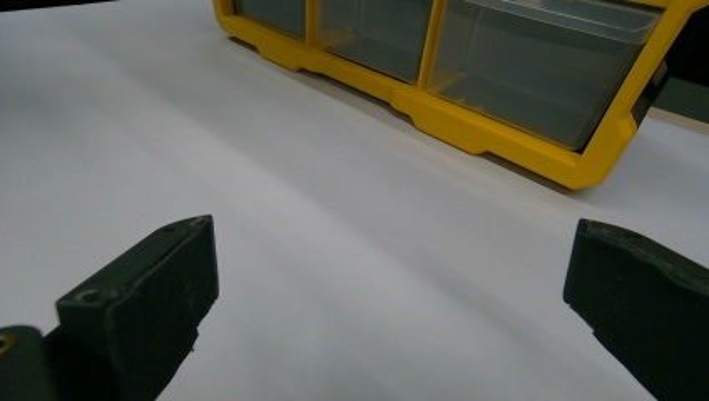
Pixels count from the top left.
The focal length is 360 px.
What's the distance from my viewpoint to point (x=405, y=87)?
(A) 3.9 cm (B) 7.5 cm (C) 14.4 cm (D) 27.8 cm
(D) 27.8 cm
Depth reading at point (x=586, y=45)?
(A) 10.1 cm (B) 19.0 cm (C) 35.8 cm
(B) 19.0 cm
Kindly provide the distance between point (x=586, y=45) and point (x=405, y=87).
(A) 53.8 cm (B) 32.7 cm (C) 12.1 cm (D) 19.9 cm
(C) 12.1 cm
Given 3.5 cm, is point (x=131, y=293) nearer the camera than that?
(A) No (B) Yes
(A) No
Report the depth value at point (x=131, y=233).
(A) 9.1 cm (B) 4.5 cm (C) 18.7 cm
(C) 18.7 cm
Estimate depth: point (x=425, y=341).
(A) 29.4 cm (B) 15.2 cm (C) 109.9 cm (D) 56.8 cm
(B) 15.2 cm
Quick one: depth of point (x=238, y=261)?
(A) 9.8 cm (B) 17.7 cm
(B) 17.7 cm
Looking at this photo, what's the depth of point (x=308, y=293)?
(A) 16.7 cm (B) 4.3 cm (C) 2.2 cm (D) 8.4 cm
(A) 16.7 cm
